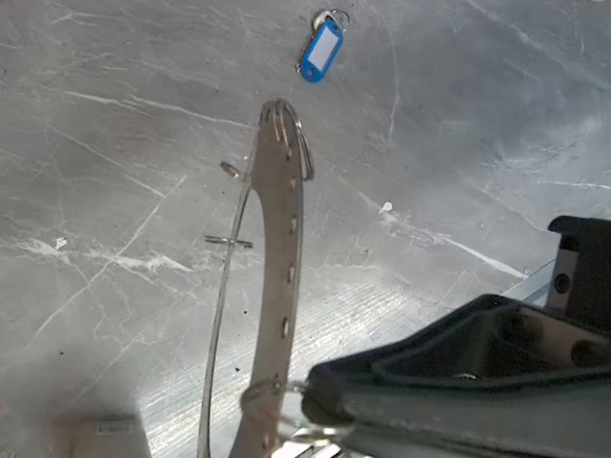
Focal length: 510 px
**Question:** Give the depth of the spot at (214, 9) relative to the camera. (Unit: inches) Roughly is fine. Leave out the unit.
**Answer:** 15

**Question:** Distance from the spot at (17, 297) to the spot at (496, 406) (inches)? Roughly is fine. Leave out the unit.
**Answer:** 12

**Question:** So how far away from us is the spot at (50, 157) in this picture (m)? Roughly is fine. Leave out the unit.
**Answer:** 0.33

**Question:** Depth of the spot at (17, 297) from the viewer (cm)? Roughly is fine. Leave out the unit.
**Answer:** 33

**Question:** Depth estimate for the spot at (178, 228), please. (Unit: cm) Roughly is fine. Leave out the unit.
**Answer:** 37

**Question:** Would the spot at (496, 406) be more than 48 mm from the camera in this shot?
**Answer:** yes

